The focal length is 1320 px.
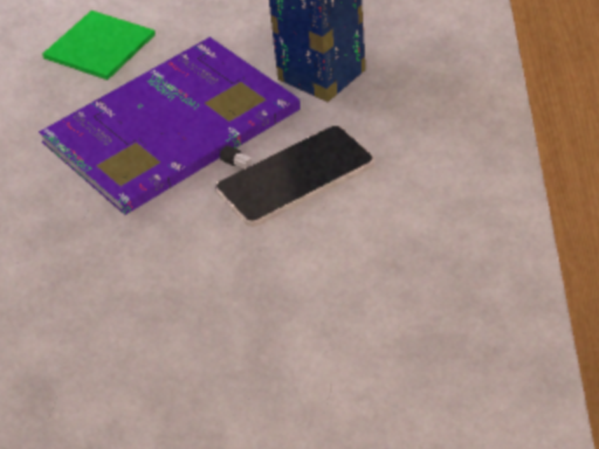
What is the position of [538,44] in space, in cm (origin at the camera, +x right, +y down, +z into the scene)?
(46.0, -34.6, 254.8)

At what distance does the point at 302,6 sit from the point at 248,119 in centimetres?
13.5

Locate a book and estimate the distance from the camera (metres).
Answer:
(168,123), 1.428 metres

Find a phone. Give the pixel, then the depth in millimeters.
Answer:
[294, 175], 1363 millimeters

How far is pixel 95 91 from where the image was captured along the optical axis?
1.502m

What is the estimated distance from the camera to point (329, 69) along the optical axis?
1.428 meters

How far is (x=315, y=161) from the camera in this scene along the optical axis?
137.6 centimetres

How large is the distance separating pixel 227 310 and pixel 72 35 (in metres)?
0.485

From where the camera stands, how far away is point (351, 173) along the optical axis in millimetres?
1360

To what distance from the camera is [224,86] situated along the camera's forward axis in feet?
4.808

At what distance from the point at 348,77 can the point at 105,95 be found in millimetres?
270

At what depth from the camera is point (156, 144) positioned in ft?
4.609

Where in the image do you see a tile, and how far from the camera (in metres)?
(98, 44), 1.552 metres

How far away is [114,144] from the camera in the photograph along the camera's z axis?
141.0 cm

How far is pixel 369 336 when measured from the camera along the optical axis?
3.979 feet

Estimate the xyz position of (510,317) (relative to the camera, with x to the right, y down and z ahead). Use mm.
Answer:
(194, 85, 1216)

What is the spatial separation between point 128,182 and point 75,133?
0.346 feet
